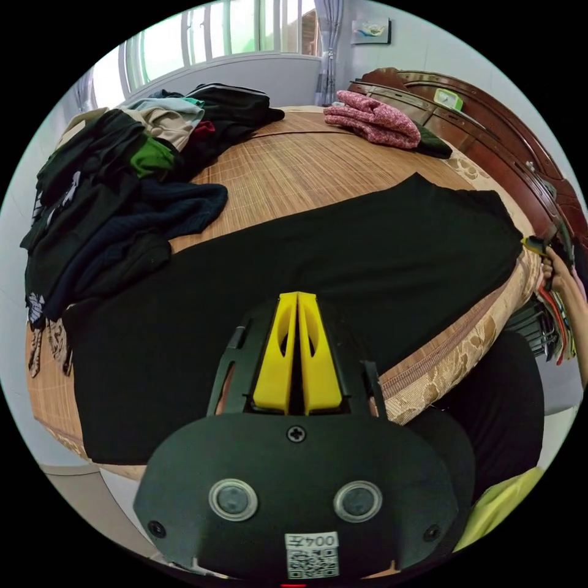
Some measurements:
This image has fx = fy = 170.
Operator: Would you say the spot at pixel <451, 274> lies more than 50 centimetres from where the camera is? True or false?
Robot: false
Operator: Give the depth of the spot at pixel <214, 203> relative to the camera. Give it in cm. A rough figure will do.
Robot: about 30 centimetres
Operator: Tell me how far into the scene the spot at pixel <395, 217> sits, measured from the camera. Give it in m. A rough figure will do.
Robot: about 0.29 metres
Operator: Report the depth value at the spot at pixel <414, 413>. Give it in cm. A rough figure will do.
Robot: about 17 centimetres
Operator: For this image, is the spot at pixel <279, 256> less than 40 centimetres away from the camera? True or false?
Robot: true
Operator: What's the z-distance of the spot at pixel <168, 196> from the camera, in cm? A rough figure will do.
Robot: about 28 centimetres
